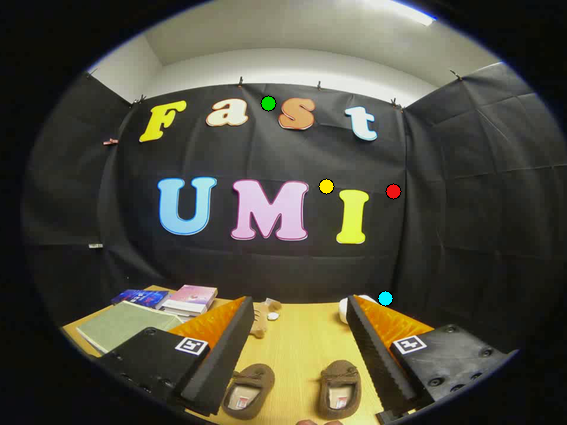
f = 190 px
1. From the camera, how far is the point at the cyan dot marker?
Roughly 91.4 cm
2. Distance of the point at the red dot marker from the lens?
Roughly 94.9 cm
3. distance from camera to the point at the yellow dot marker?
Roughly 92.5 cm
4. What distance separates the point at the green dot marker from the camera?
Roughly 93.4 cm
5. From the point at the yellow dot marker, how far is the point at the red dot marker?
Roughly 39.6 cm
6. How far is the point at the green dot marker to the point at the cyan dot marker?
Roughly 146.5 cm
